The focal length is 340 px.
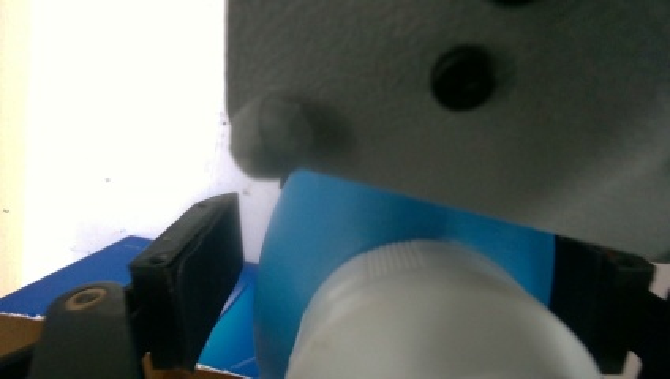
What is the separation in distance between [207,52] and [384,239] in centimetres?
33.9

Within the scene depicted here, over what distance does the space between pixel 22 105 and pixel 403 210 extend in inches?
18.29

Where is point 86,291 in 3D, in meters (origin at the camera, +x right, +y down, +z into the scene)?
(-0.050, 0.020, 0.068)

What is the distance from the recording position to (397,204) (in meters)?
0.072

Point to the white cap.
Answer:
(443,316)

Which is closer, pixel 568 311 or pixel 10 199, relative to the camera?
pixel 568 311

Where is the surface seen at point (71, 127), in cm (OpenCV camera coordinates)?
(-28.4, -6.8, 36.7)

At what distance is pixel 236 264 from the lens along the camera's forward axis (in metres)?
0.104

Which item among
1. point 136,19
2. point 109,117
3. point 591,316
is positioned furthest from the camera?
point 109,117

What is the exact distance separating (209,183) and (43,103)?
7.66 inches

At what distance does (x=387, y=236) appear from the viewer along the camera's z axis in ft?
0.231

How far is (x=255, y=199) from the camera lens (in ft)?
1.226

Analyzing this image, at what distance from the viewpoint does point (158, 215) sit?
1.258 feet

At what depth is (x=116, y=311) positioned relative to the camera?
2.40 inches

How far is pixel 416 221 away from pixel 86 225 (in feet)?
1.452

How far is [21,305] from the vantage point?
9.68 inches

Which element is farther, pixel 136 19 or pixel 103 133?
pixel 103 133

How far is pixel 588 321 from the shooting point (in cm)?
6.8
